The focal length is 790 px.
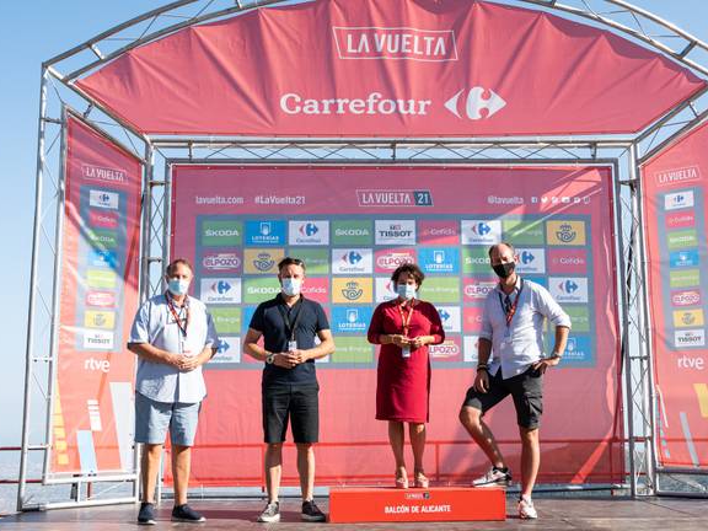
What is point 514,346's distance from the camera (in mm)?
5173

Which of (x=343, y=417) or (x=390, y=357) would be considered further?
(x=343, y=417)

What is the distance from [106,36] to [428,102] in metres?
2.73

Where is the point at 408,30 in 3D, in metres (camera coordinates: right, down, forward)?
(0.48, -2.05, 6.89)

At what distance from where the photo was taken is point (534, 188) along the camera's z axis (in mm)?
7298

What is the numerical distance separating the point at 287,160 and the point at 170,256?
136 cm

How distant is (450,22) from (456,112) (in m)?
0.79

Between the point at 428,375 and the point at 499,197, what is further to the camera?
the point at 499,197

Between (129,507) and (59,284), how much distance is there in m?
1.79

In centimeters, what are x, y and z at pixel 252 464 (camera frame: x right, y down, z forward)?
(-89, 174, 699)

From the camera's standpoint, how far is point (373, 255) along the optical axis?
7205 mm

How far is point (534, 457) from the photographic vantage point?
5.04 metres

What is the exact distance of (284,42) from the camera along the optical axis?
686cm

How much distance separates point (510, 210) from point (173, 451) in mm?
3824

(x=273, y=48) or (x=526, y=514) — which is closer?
(x=526, y=514)

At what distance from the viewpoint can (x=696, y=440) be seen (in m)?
6.51

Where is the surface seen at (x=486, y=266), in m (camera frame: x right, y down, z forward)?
(1.20, 0.01, 7.20)

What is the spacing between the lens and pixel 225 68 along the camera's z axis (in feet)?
22.4

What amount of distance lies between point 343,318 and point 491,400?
7.13ft

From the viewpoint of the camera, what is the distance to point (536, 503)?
5865 millimetres

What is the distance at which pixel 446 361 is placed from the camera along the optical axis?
709 cm
